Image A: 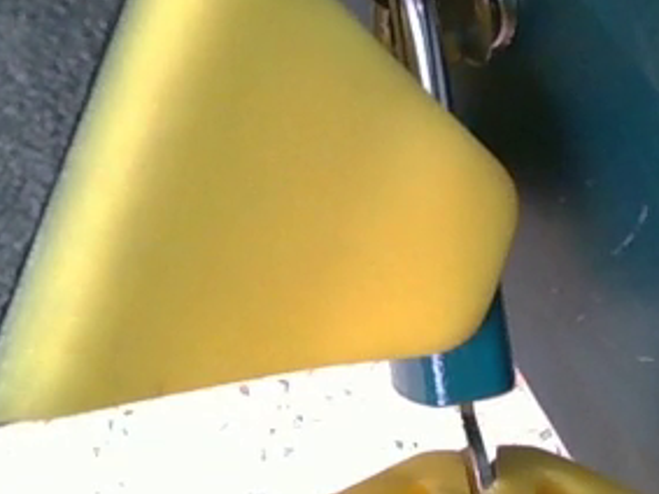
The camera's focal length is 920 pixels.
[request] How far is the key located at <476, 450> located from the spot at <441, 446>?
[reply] 0.084 m.
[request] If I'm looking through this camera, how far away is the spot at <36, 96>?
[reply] 0.050 m.
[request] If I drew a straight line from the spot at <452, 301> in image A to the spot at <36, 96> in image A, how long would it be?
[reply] 0.035 m.
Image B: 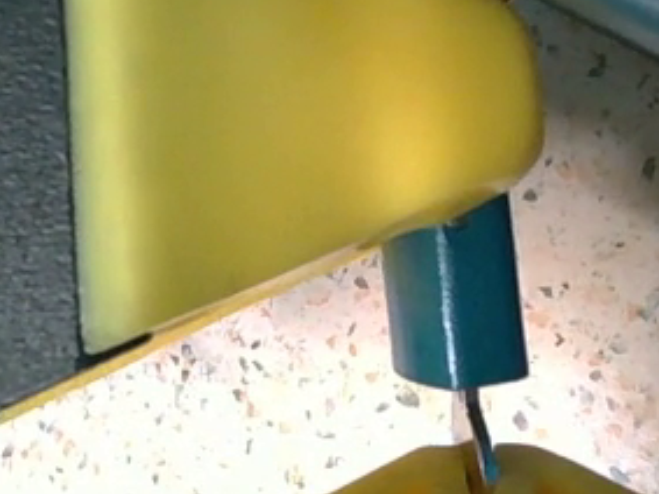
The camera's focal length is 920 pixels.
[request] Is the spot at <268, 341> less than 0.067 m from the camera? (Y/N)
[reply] N.
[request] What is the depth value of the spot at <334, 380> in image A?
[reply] 0.183 m.
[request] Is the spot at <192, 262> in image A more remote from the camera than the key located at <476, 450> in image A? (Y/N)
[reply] N.
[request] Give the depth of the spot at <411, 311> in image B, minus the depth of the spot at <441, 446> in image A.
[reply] -0.081 m.
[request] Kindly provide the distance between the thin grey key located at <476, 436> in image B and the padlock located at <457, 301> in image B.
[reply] 0.013 m.
